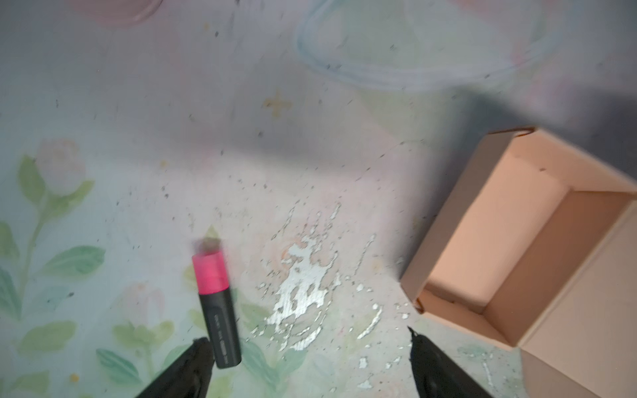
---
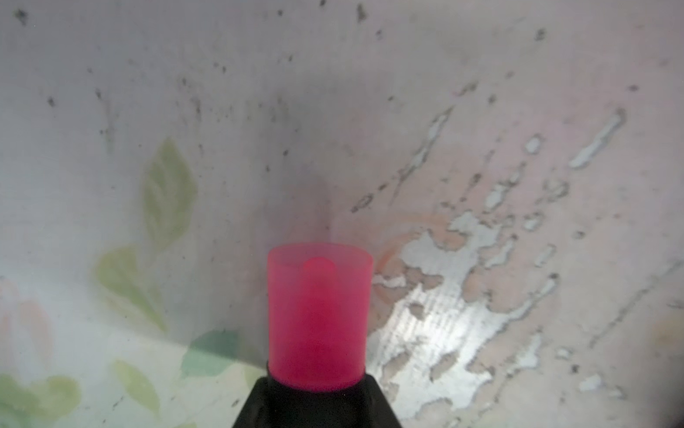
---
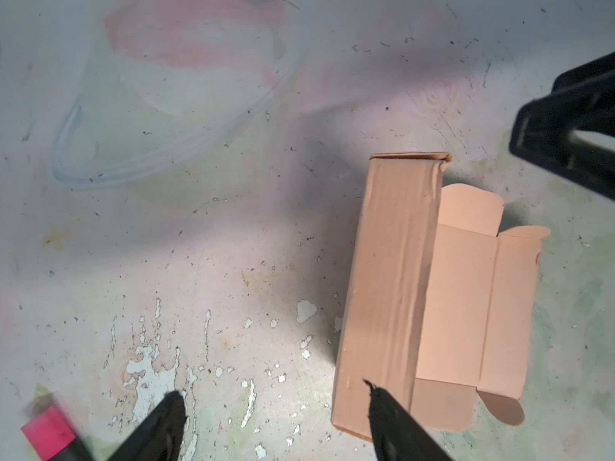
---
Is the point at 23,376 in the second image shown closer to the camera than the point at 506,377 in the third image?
Yes.
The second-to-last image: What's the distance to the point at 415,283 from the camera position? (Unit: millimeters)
About 97 mm.
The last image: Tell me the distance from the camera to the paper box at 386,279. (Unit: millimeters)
About 156 mm.
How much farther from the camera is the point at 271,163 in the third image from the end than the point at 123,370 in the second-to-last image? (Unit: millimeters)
106 mm.
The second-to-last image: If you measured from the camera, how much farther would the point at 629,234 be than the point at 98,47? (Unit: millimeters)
About 24 mm.
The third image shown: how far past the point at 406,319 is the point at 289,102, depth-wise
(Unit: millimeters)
About 103 mm.
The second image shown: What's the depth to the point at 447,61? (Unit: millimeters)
About 79 mm.
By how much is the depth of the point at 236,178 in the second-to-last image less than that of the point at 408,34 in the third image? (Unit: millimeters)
202 mm.
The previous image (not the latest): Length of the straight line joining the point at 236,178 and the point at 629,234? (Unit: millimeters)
About 118 mm.
